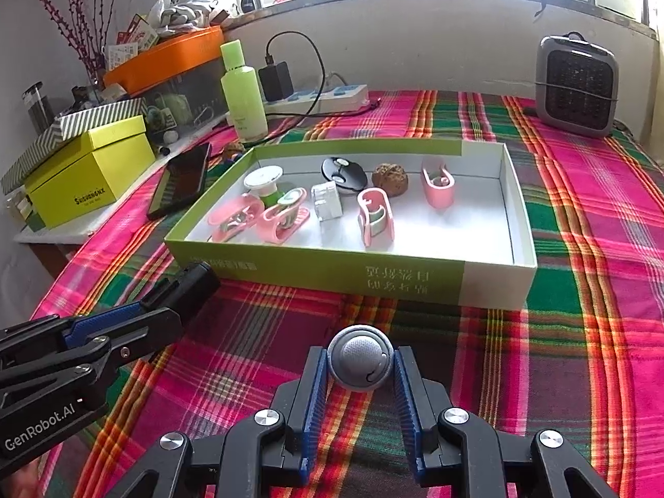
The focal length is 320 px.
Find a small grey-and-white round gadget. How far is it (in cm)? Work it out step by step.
Location: (360, 353)
Endpoints: (360, 325), (360, 391)
Span in the image = 391 - 325 = 66 px
True span ≈ 2.5 cm
Depth = focal length × true span / span in the image = 320 × 2.5 / 66 = 12.1 cm
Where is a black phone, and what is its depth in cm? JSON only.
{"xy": [180, 186], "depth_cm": 32.5}
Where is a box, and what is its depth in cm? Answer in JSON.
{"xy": [103, 151], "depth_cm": 34.3}
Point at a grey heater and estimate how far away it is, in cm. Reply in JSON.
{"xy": [577, 74], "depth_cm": 26.2}
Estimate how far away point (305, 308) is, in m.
0.186
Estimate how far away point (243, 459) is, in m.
0.062
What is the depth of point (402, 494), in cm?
10.9
